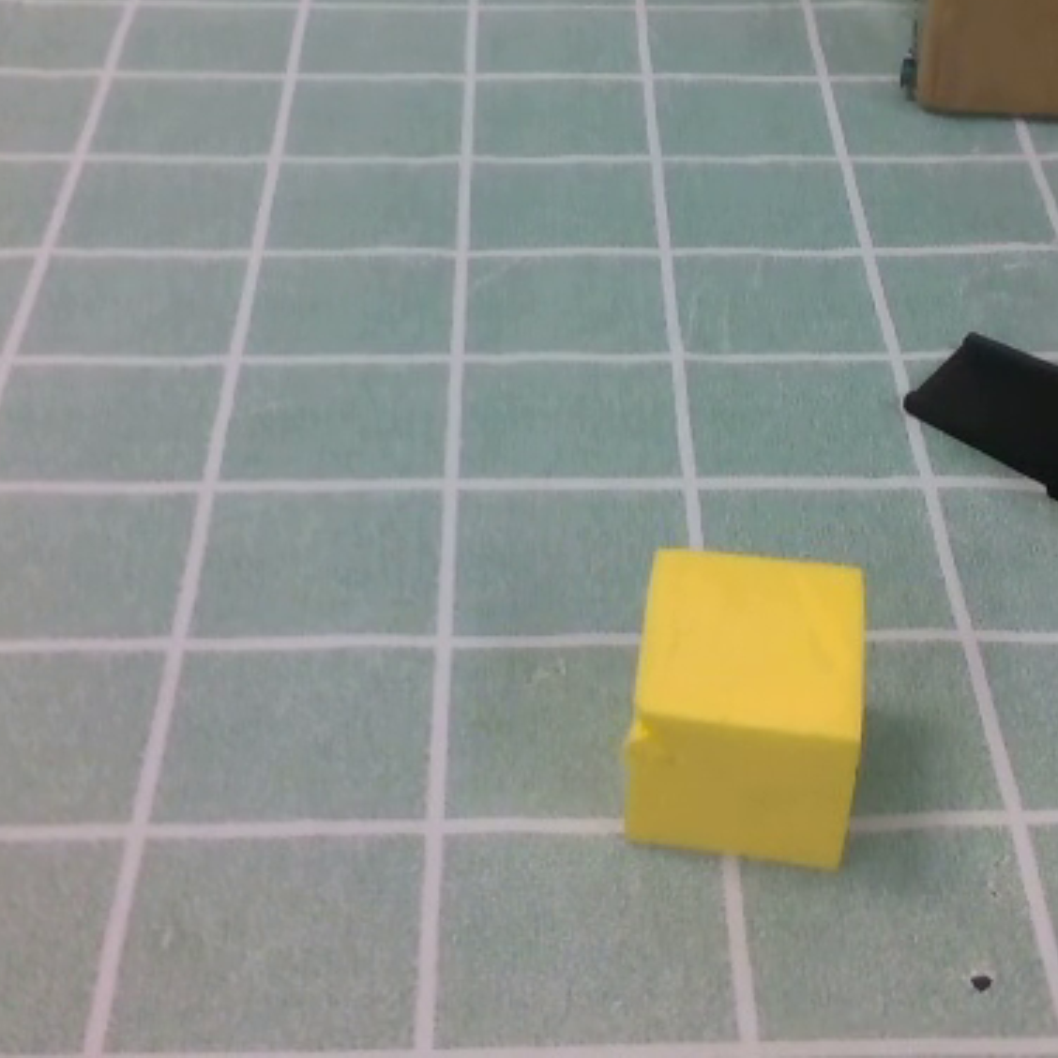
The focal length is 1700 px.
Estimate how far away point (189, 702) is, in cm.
30.0
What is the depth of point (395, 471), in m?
0.345
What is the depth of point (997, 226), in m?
0.411
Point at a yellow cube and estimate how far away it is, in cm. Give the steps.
Location: (749, 699)
Opposite edges: (728, 853), (771, 558)
Size in pixels = √((771 − 728)² + (853 − 558)²) = 298 px
Real size ≈ 4.8 cm
Distance from the camera = focal length × real size / size in pixels = 1700 × 4.8 / 298 = 27.4 cm
